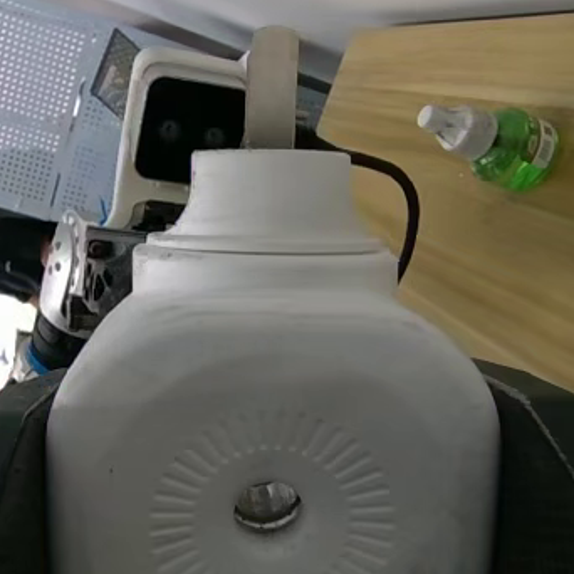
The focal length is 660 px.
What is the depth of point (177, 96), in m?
0.23
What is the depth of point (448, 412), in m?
0.08
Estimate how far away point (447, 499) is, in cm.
7.7
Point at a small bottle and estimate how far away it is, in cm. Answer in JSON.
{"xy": [509, 146], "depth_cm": 36.9}
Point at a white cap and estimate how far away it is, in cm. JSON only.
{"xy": [464, 130], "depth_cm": 36.8}
